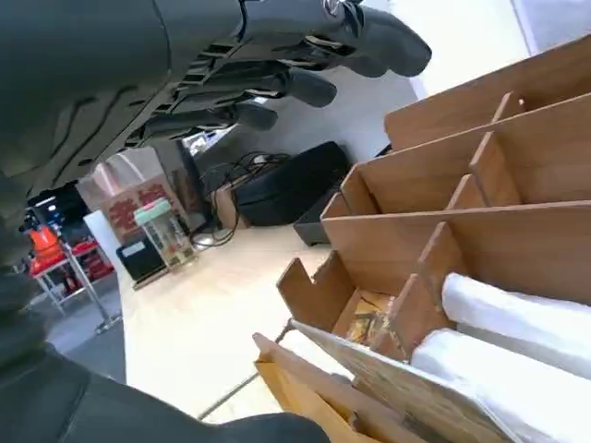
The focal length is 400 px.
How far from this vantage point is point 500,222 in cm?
13.8

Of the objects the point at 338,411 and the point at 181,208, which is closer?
the point at 338,411

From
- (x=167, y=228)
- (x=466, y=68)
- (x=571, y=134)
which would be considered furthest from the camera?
(x=167, y=228)

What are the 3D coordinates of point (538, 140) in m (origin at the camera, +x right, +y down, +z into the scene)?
(0.102, -0.034, 0.160)

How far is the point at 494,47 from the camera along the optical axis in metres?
0.449

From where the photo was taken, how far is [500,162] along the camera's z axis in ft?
0.570

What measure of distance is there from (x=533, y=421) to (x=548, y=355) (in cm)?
2.3

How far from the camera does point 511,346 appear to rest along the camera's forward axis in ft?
0.424

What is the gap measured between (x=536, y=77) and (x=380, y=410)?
15.8cm

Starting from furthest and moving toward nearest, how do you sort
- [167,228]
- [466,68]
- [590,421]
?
[167,228]
[466,68]
[590,421]

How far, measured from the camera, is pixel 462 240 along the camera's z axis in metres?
0.157

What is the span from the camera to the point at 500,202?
0.565 ft

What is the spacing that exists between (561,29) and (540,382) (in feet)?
1.964

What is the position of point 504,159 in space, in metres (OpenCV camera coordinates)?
(0.095, -0.028, 0.175)

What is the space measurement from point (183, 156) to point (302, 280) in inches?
39.84

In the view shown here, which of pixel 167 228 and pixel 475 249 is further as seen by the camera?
pixel 167 228

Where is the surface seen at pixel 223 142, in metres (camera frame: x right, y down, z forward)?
(-0.225, -0.247, 1.271)

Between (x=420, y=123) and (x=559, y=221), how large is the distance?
134 mm

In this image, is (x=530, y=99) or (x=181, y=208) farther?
(x=181, y=208)

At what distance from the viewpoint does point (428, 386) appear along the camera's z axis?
6.1 centimetres

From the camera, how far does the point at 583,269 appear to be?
12.1 centimetres

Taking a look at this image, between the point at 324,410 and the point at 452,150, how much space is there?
138mm

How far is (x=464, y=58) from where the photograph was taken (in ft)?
1.412
